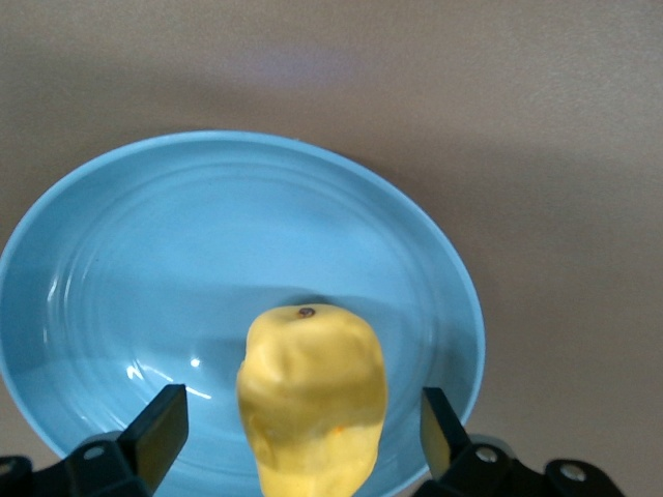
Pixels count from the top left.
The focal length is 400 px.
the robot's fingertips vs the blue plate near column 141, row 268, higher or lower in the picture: lower
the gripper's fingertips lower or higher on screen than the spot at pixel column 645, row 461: higher
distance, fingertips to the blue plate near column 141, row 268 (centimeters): 9
